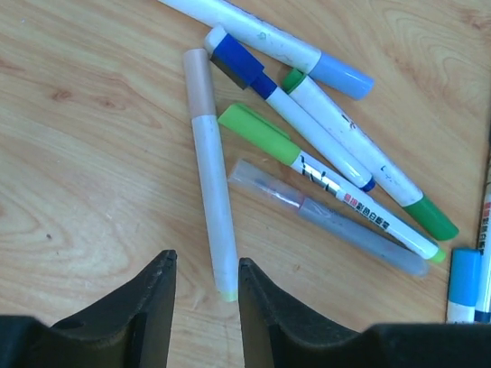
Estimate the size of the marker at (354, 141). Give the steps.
Real size ≈ 12.2 cm
Opposite edges: (288, 75), (451, 238)
Size in the image = √((451 − 288)² + (238 − 75)²) = 231 px
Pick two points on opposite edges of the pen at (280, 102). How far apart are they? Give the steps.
Real size ≈ 10.9 cm
Opposite edges: (207, 36), (373, 185)
Size in the image = √((373 − 207)² + (185 − 36)²) = 223 px
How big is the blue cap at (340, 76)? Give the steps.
Real size ≈ 2.9 cm
Opposite edges: (317, 65), (369, 91)
Size in the image = √((369 − 317)² + (91 − 65)²) = 58 px
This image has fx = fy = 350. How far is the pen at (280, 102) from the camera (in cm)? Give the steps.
Distance = focal length × real size / size in the image = 350 × 10.9 / 223 = 17.1 cm
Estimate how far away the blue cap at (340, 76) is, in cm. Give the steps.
Distance = focal length × real size / size in the image = 350 × 2.9 / 58 = 17.5 cm
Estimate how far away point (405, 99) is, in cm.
18.3
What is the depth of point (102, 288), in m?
0.183
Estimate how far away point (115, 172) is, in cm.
17.5
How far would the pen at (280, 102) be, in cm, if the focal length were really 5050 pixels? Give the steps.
Distance = focal length × real size / size in the image = 5050 × 10.9 / 223 = 246.8 cm
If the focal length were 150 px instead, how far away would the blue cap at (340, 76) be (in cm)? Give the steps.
Distance = focal length × real size / size in the image = 150 × 2.9 / 58 = 7.5 cm
